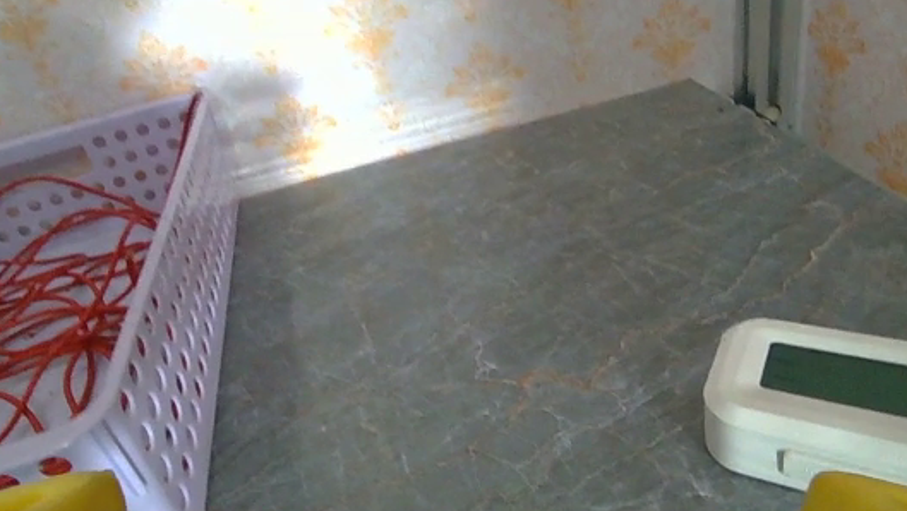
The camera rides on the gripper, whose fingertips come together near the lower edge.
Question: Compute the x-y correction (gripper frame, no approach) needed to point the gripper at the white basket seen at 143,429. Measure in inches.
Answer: left 4.0, down 2.8

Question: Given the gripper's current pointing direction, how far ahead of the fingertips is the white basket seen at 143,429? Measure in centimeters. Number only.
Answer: 9.8

